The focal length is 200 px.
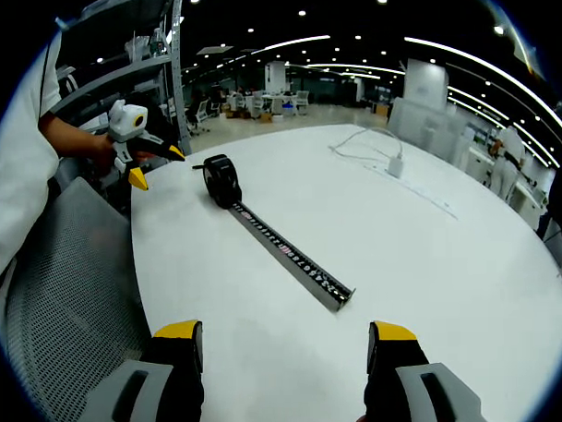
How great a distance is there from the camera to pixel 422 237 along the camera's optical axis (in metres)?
0.268

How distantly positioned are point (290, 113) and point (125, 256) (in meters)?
4.807

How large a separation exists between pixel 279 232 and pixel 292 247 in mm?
42

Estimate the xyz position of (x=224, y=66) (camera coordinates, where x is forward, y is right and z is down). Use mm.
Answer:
(4265, -1596, -4108)

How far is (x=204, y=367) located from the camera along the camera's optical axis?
5.06 inches

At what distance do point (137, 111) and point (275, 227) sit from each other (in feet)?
1.131

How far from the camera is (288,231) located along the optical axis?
282mm

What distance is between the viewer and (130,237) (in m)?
0.303

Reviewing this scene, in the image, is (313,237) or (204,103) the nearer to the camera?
(313,237)

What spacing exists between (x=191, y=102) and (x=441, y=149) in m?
5.037

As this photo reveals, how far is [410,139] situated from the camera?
92.3 centimetres

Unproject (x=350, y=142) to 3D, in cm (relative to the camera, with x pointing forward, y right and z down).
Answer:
(66.2, 25.3, -25.7)

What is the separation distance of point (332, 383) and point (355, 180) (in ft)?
1.276

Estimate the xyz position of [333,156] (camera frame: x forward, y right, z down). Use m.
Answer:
(0.527, 0.148, -0.156)

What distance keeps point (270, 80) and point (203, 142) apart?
10.727 feet

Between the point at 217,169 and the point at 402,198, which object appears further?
the point at 402,198

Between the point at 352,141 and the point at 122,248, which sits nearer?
the point at 122,248

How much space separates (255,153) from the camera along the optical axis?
53.7 cm

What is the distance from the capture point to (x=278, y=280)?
21.5 cm

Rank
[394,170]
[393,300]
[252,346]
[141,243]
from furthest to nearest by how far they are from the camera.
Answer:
[394,170] → [141,243] → [393,300] → [252,346]

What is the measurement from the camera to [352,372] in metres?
0.125

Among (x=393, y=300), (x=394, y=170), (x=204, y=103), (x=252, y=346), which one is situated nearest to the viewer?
(x=252, y=346)

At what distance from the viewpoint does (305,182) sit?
39.8 centimetres
